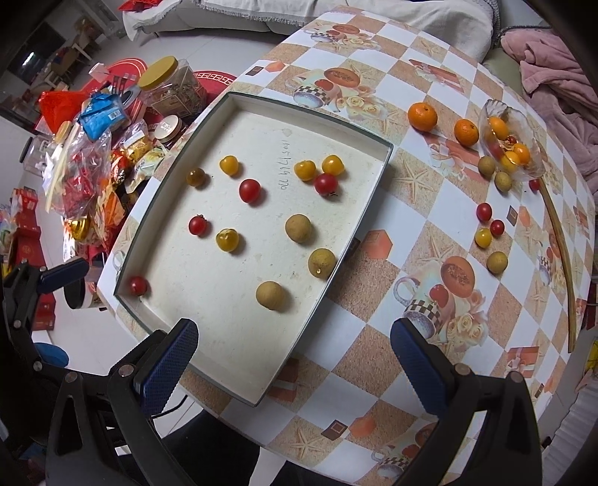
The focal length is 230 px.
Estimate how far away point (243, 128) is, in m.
0.253
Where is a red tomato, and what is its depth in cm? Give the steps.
Location: (250, 188)
Edges: (249, 179), (249, 203)
Size in the image = 203 - 179 = 24 px
True size ≈ 2.4 cm
Depth = focal length · true size / size in the image = 230 · 2.4 / 24 = 23.0 cm
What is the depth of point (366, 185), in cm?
22.8
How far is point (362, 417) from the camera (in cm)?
20.2
